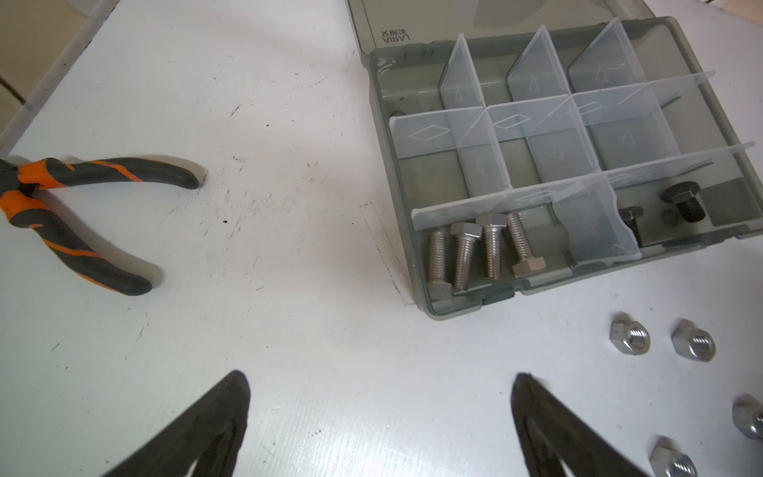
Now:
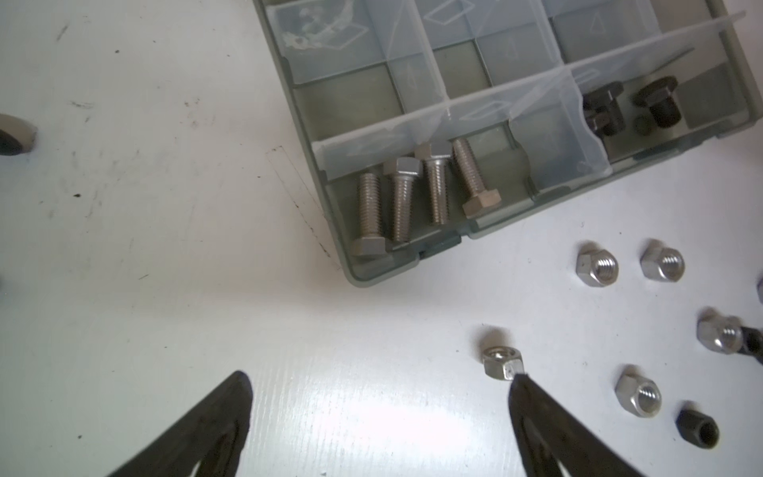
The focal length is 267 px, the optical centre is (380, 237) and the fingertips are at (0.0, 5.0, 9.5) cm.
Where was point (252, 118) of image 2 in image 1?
[353, 180]
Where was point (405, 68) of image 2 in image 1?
[474, 157]
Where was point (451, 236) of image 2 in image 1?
[507, 290]
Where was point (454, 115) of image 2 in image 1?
[510, 197]
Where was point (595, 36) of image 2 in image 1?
[626, 145]
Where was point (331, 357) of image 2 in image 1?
[394, 379]
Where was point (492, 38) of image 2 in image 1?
[540, 138]
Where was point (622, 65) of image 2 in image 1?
[649, 171]
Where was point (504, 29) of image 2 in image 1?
[550, 131]
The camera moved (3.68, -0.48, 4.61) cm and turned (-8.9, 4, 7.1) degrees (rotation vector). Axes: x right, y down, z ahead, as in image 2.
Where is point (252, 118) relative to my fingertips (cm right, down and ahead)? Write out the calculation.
Match in image 1: (353, 180)
Lens distortion: small
With the camera's turn undone = (353, 180) rotated by (8.9, -4, -7.1) degrees = (322, 139)
Parallax in x = 322 - 252 = 70 px
Pixels from centre = 322 - 380 = -58 px
Depth = (focal length * move right - pixels from centre * move ahead) / parallax = (267 * 3.68 - (-58) * 4.61) / 70 = (982.56 - (-267.38)) / 70 = 1249.94 / 70 = 17.9 cm
Right of the camera ≈ -8.6 cm
Down from the camera ≈ -7.4 cm
Offset = (right, down, depth) - fingertips = (-8.6, -7.4, 17.9) - (0.0, 5.0, 9.5) = (-8.6, -12.4, 8.4) cm
Would the fingertips close on that exact spot? no
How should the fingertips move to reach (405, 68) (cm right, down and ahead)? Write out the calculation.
Match in image 1: (474, 157)
Lens distortion: small
With the camera's turn undone = (474, 157) rotated by (8.9, -4, -7.1) degrees = (445, 101)
Parallax in x = 445 - 405 = 40 px
Pixels from centre = 445 - 380 = 65 px
Depth = (focal length * move right - pixels from centre * move ahead) / parallax = (267 * 3.68 - 65 * 4.61) / 40 = (982.56 - 299.65) / 40 = 682.91 / 40 = 17.1 cm
Right of the camera ≈ 1.6 cm
Down from the camera ≈ -10.1 cm
Offset = (right, down, depth) - fingertips = (1.6, -10.1, 17.1) - (0.0, 5.0, 9.5) = (1.6, -15.1, 7.6) cm
Would the fingertips close on that exact spot? no
